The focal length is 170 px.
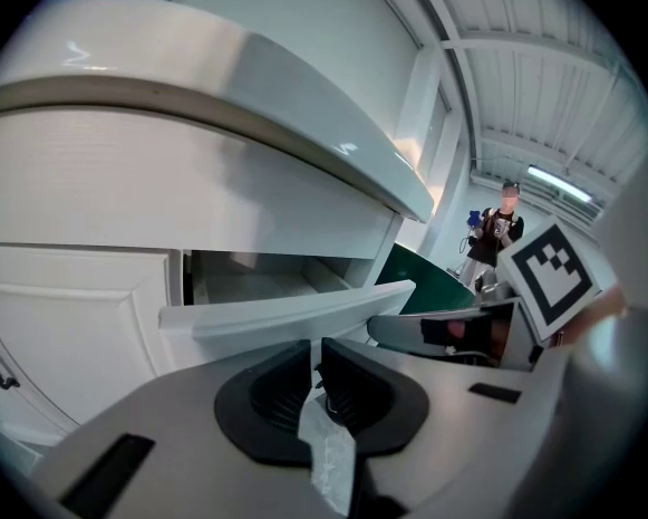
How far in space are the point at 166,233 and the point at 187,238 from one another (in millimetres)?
15

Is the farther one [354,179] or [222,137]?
[354,179]

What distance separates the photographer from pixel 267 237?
145mm

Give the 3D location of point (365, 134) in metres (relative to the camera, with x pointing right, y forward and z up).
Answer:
(0.033, 0.114, 0.098)

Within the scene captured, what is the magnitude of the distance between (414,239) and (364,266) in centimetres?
199.1

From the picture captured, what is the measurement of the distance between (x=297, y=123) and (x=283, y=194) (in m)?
0.064

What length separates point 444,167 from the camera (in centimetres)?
166.1

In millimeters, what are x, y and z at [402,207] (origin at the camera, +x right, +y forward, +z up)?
(109, 220, 74)

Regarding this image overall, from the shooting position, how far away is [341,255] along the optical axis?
229mm

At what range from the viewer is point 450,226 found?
2.793 metres

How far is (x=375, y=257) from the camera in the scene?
0.298m

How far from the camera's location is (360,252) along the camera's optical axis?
0.847 feet

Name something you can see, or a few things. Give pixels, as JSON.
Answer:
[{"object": "white cabinet door", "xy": [63, 349]}]

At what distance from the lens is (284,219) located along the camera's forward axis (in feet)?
0.482

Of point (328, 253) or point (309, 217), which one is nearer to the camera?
point (309, 217)

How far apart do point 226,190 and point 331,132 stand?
3.38 inches

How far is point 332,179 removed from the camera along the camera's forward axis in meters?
0.160
